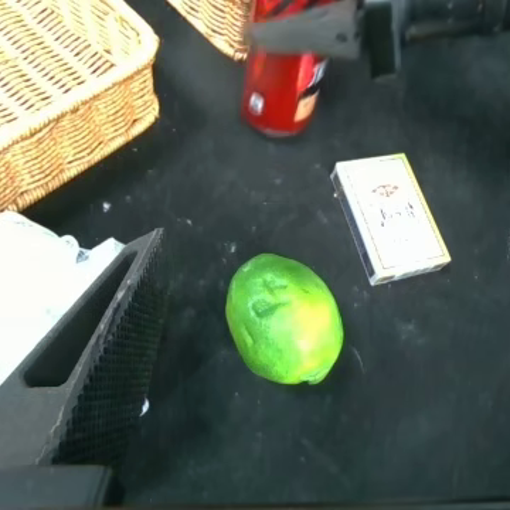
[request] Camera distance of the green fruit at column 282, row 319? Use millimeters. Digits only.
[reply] 249
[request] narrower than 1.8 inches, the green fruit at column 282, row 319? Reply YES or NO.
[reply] NO
